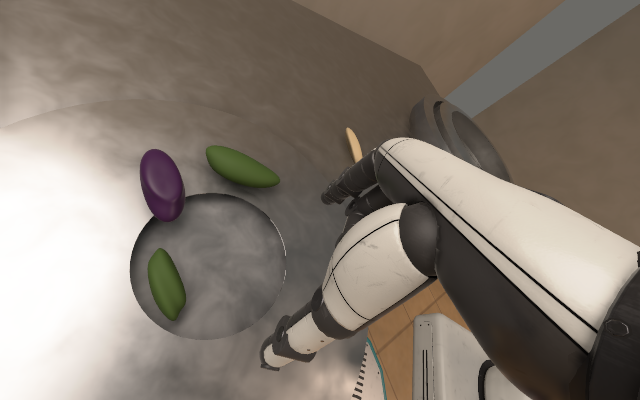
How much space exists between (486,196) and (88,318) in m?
0.349

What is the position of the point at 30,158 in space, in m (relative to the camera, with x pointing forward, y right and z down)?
(0.270, -0.325, -0.047)

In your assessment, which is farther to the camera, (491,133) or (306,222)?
(491,133)

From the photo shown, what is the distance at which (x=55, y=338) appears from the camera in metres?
0.223

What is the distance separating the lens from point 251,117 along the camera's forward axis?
0.523 m

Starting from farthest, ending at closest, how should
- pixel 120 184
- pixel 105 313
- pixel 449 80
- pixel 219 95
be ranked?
pixel 449 80 → pixel 219 95 → pixel 120 184 → pixel 105 313

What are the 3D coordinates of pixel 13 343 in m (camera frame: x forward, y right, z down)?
(0.209, -0.266, 0.124)

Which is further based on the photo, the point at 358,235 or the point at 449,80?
the point at 449,80

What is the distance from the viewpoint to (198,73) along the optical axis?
49.5 cm

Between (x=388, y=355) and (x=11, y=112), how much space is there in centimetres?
171.6

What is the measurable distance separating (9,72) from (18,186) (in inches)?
7.39

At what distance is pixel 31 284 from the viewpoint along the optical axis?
229mm

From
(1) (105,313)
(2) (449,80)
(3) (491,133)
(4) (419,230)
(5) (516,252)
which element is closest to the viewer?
(5) (516,252)

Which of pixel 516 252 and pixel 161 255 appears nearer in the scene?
pixel 516 252

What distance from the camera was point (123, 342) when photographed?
246 mm

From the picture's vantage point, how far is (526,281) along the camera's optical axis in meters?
0.064

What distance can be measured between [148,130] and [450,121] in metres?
1.008

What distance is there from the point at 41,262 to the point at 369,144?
0.711 meters

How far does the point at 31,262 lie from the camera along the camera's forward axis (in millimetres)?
236

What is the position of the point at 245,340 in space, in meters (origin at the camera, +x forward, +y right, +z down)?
(0.307, -0.095, 0.179)

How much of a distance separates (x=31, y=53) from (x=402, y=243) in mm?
551

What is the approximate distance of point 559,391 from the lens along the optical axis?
6.1cm

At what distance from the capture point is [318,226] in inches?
18.01
